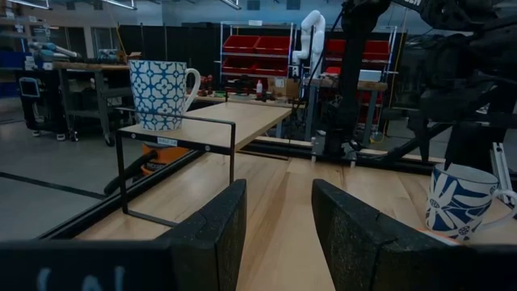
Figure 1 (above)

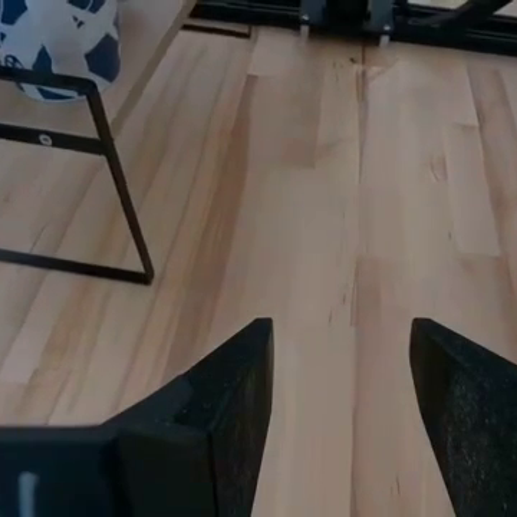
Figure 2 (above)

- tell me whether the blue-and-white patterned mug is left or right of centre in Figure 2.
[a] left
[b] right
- a
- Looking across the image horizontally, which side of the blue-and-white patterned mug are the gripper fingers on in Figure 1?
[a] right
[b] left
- b
